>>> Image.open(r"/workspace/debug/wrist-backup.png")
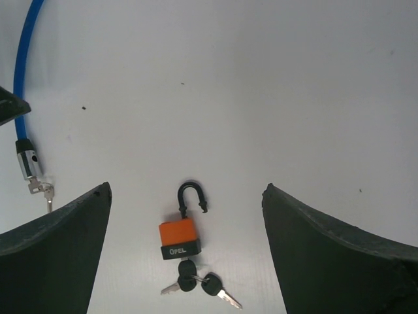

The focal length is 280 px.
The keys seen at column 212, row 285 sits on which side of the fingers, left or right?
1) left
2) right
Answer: 2
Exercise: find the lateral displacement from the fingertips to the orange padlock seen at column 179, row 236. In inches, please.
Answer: left by 0.4 inches
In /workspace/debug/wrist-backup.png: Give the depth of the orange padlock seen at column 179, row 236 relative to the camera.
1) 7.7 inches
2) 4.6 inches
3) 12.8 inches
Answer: 3
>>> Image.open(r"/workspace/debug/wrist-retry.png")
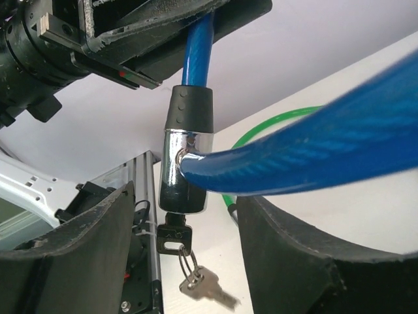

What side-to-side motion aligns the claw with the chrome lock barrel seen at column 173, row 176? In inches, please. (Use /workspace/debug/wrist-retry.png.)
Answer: left by 0.2 inches
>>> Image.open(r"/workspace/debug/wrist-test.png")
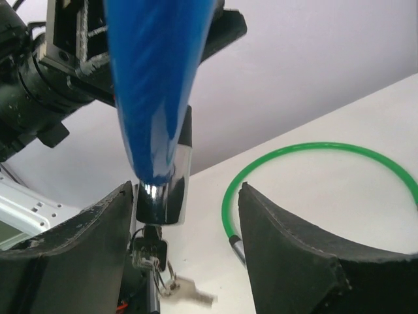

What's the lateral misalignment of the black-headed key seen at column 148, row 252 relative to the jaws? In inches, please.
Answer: left by 0.7 inches
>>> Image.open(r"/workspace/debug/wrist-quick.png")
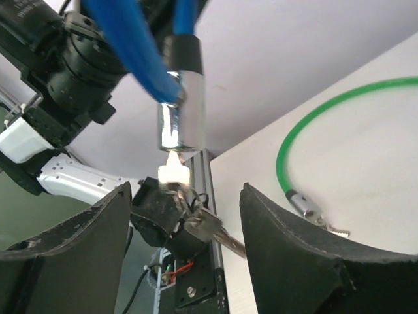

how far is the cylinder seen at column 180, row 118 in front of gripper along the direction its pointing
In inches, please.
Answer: 0.8 inches
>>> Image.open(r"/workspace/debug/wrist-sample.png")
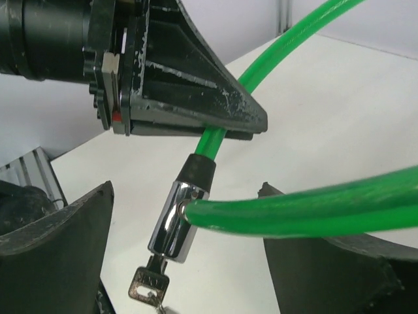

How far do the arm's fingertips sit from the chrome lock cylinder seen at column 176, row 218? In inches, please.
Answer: 0.7 inches
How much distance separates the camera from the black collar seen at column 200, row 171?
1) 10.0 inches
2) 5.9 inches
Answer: 2
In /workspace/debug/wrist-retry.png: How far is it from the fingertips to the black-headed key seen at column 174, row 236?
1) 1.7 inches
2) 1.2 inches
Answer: 2
